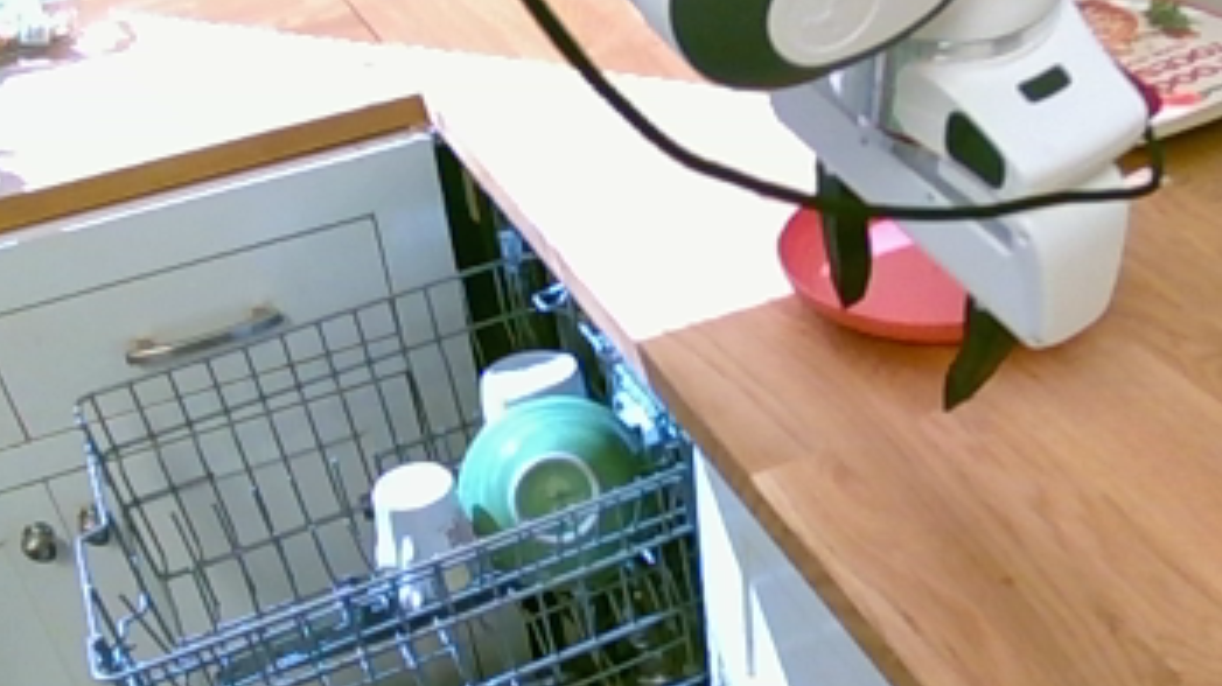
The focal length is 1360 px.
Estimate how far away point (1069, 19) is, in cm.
52.3
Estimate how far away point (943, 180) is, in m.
0.58
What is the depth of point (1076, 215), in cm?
52.2
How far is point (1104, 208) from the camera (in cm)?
52.7
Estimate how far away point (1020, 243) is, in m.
0.55
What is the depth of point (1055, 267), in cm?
53.0
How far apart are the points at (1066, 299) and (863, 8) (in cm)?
16.4
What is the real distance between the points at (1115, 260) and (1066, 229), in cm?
3.8
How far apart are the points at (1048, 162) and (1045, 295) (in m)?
0.06
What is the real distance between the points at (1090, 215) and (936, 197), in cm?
7.8
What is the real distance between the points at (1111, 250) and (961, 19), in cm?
11.4
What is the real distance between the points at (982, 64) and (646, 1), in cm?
13.6
